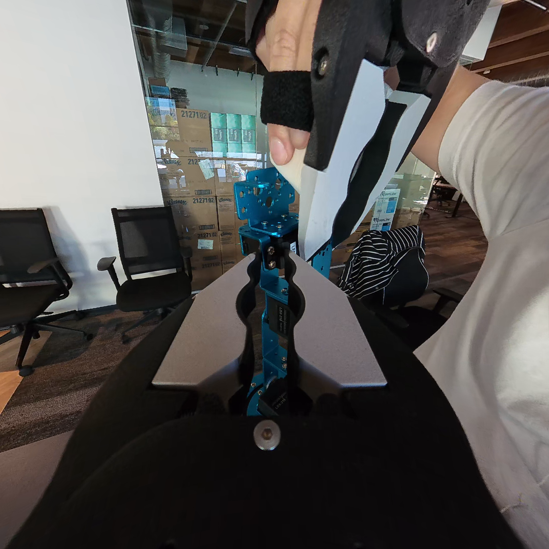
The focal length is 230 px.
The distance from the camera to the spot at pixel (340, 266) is 3.32 m.
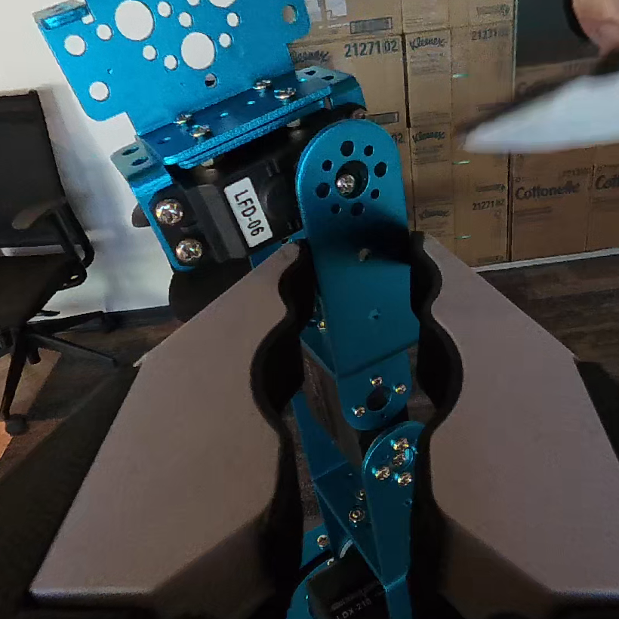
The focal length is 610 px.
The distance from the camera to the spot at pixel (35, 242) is 2.35 m.
